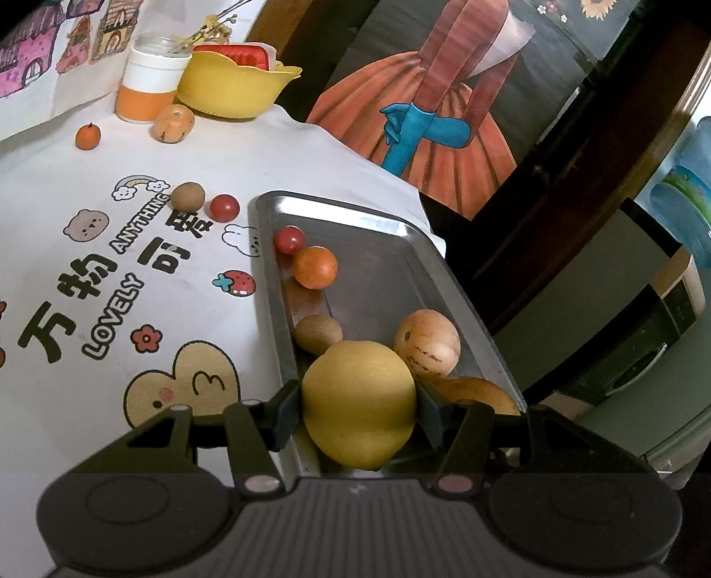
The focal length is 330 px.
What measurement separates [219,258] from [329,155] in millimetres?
341

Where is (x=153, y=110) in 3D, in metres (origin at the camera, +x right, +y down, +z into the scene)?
(-0.246, -0.237, 0.285)

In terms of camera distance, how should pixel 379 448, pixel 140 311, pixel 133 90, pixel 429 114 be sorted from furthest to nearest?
pixel 429 114 > pixel 133 90 > pixel 140 311 > pixel 379 448

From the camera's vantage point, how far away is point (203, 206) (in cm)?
25.0

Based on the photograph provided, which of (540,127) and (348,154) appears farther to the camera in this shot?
(540,127)

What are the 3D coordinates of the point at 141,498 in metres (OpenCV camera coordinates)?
(-0.041, 0.036, 0.044)

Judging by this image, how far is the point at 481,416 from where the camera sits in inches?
3.62

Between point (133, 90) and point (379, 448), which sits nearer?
point (379, 448)

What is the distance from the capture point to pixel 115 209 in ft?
0.635

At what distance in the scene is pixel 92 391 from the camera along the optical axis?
116 millimetres

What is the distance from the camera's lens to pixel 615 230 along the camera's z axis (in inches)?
23.96

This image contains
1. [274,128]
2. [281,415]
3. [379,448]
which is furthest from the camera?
[274,128]

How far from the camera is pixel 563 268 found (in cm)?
74.5

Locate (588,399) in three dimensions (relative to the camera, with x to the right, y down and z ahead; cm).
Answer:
(62.5, 24.5, 71.2)

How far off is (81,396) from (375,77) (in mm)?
844

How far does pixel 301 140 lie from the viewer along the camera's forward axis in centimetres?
47.4

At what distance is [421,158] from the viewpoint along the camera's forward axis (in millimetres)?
833

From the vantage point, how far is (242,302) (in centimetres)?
20.6

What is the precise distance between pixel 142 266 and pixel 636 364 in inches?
38.74

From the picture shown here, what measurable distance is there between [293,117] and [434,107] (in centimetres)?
36.7

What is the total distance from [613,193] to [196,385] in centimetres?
94.3

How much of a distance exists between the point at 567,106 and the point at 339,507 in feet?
3.599

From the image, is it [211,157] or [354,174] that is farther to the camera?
[354,174]
